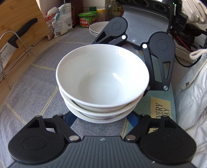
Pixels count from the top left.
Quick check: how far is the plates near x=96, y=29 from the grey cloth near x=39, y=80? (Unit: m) 0.280
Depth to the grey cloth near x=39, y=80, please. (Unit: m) 0.205
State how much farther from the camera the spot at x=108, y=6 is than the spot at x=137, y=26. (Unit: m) 0.271
